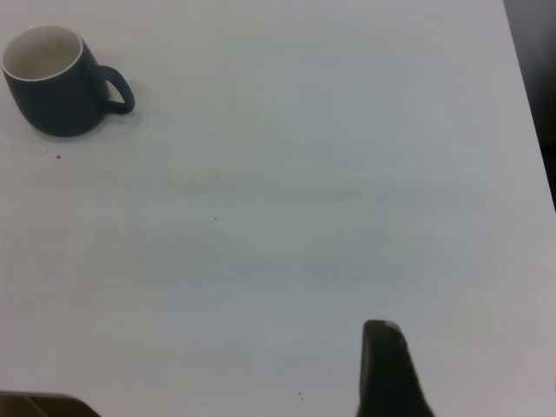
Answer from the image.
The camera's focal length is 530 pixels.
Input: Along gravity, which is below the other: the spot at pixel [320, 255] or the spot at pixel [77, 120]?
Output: the spot at pixel [320, 255]
